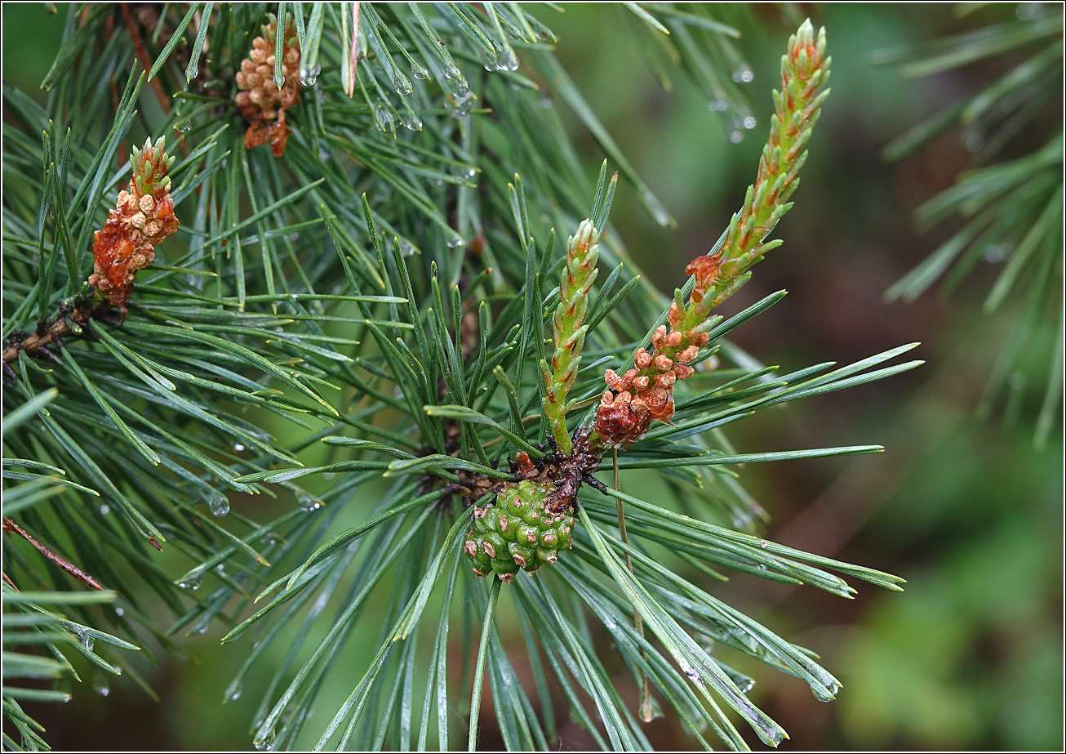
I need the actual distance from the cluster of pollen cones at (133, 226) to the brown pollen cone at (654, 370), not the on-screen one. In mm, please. About 76 mm
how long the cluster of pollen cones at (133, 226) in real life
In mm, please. About 24 mm
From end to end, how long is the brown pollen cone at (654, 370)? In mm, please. About 29 mm
